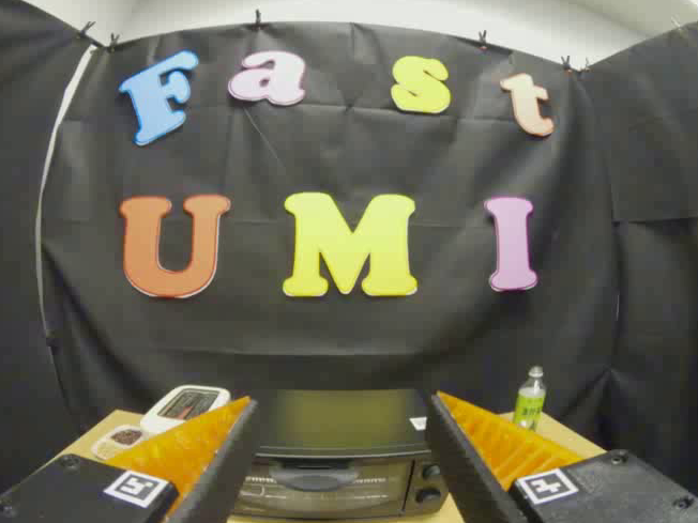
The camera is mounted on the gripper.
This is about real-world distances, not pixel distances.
1. Measure the straight-line distance from pixel 248,500 to pixel 244,384. Reply in plain English.
It's about 17.5in.
2. From where this photo was taken, how far away is pixel 612,431? Reply in plain English.
Somewhere near 31.5in.
3. Roughly how far is pixel 612,431 from pixel 570,322 in the actual scene? Reply in plain English.
20.1in
4. What distance separates pixel 248,500 from the camera? Reply in plain English.
Approximately 14.9in.
5. Work out how far pixel 570,322 is from the camera's viewpoint. Reply in plain English.
Close to 36.3in.
6. does pixel 244,384 sit closer to the lens than pixel 604,473 does
(Y/N)
N
7. How far is pixel 90,101 from where the picture was taken? Reply in plain English.
About 33.2in.
8. Checking: how far is pixel 278,141 from my camera right now? Reply in plain English.
Maybe 36.2in.
